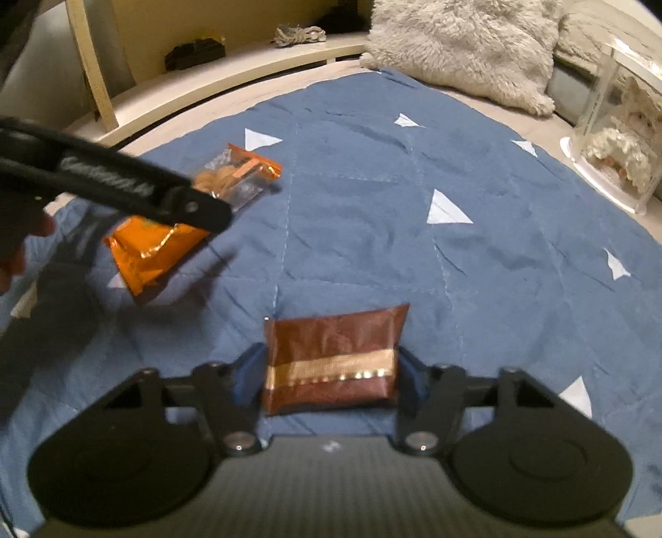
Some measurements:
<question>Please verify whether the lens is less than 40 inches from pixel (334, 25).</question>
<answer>yes</answer>
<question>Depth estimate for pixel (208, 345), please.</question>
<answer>Somewhere near 15.7 centimeters.</answer>
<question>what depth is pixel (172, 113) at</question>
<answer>I'd say 32.3 centimeters.</answer>
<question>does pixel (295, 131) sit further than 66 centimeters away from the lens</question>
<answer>no</answer>
